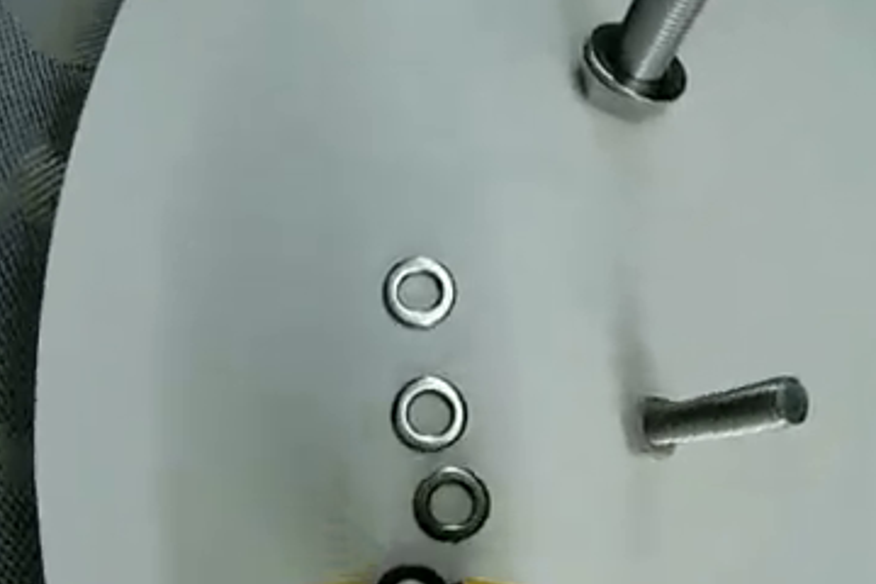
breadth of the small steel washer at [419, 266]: 18 millimeters
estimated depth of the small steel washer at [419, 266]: 139 millimeters
